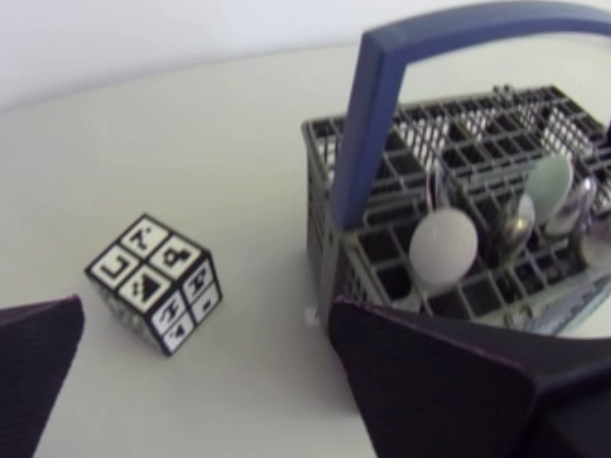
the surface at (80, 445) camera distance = 22.0 centimetres.
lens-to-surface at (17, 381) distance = 6.7 centimetres.
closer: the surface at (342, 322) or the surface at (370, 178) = The surface at (342, 322).
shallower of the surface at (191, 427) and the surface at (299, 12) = The surface at (191, 427).
